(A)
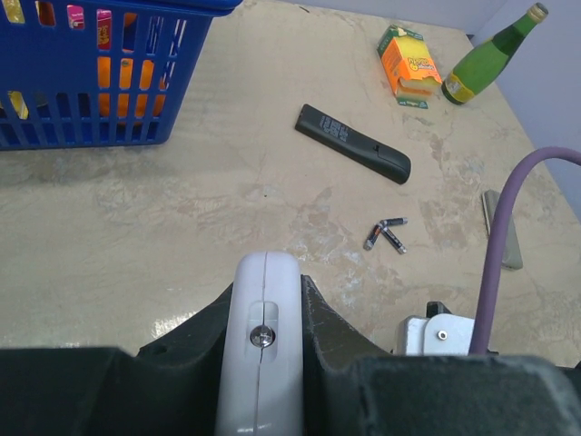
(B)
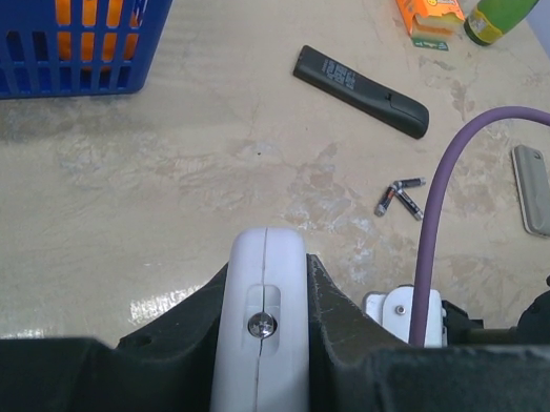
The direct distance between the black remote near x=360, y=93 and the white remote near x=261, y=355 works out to 0.45 meters.
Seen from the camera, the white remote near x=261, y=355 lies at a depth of 0.08 meters.
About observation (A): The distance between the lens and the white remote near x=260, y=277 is 0.08 meters.
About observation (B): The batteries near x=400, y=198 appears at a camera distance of 0.46 meters.
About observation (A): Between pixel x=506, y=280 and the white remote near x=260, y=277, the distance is 0.56 meters.
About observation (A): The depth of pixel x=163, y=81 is 0.32 meters.
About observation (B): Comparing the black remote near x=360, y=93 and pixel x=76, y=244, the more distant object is the black remote near x=360, y=93.
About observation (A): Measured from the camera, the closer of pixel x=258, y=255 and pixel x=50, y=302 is pixel x=258, y=255.
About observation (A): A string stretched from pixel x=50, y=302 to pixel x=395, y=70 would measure 0.59 meters.
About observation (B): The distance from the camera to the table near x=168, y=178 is 0.38 meters.
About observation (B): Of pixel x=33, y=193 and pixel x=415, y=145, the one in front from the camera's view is pixel x=33, y=193.
